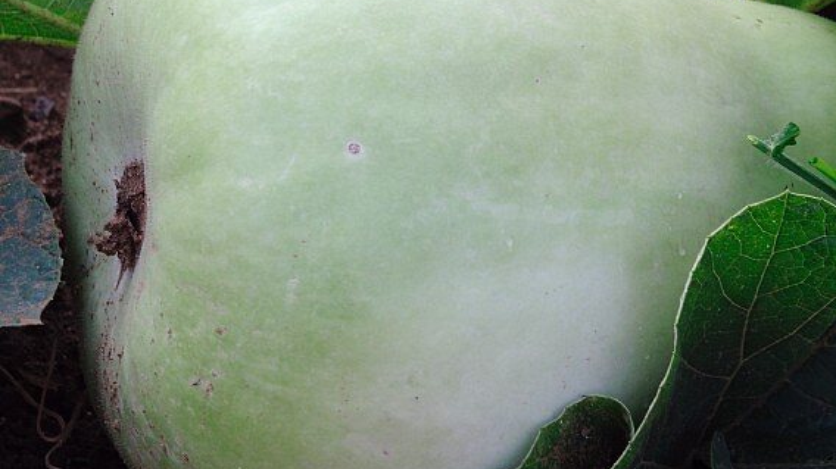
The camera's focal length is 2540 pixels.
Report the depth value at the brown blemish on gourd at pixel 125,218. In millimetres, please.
859
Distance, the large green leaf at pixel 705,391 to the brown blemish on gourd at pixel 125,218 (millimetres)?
204
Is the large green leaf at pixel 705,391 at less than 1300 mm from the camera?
yes
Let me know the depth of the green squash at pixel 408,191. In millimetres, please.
790
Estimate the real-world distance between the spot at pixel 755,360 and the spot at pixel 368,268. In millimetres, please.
142
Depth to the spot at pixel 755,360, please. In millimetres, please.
839
